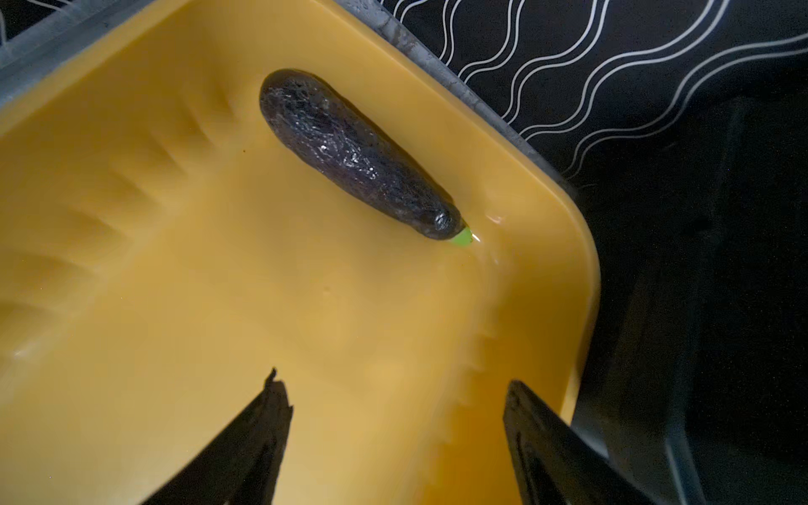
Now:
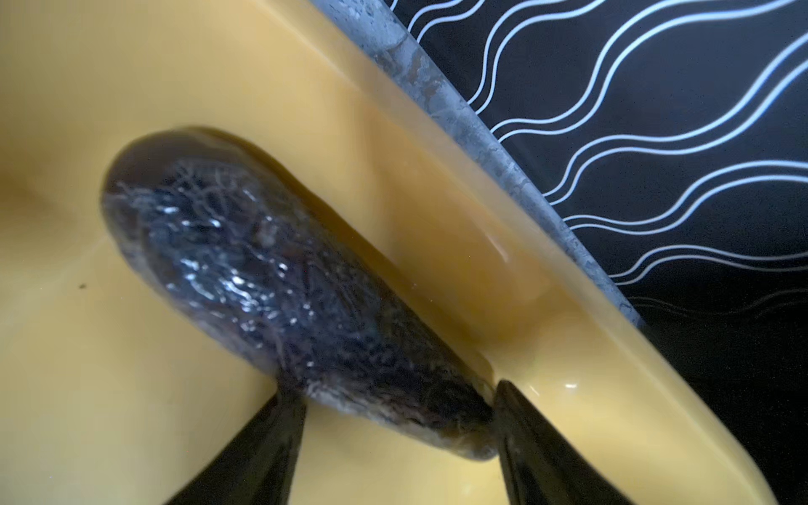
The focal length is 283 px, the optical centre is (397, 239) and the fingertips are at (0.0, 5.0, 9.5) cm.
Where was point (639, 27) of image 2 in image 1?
out of view
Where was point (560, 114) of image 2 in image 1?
[497, 53]
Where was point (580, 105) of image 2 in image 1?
[507, 43]
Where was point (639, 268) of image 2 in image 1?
[576, 159]
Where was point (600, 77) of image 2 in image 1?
[513, 21]
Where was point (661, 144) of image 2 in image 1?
[558, 59]
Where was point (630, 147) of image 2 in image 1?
[542, 66]
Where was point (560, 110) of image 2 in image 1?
[497, 50]
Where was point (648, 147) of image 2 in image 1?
[552, 63]
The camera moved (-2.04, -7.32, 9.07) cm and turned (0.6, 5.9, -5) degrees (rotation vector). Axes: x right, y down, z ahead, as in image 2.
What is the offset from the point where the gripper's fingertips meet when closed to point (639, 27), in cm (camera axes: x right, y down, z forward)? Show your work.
In image 1: out of view, so can't triangulate
Depth ≈ 12.2 cm
Right of the camera ≈ 10.5 cm
Down from the camera ≈ -8.6 cm
From the fingertips = (right, down, depth) − fingertips = (10.5, -8.6, 12.2) − (0.0, 5.0, 9.5) = (10.5, -13.6, 2.7) cm
Would closing now pinch that exact spot? no
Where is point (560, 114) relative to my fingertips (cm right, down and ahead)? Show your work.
In image 1: (497, 53)
Lens distortion: small
Without the rotation = (497, 53) rotated by (-0.6, -5.9, 5) degrees = (480, 71)
Parallax in x = 480 − 560 = -80 px
Pixels from centre = 480 − 397 = 83 px
Depth = (focal length × move right − pixels from centre × move ahead) ÷ parallax = (283 × (-2.04) − 83 × 9.07) ÷ (-80) = (-577.32 − 752.81) ÷ (-80) = -1330.13 ÷ (-80) = 16.6 cm
Right of the camera ≈ 9.6 cm
Down from the camera ≈ -6.9 cm
From the fingertips = (right, down, depth) − fingertips = (9.6, -6.9, 16.6) − (0.0, 5.0, 9.5) = (9.6, -11.9, 7.1) cm
Would closing now pinch that exact spot? no
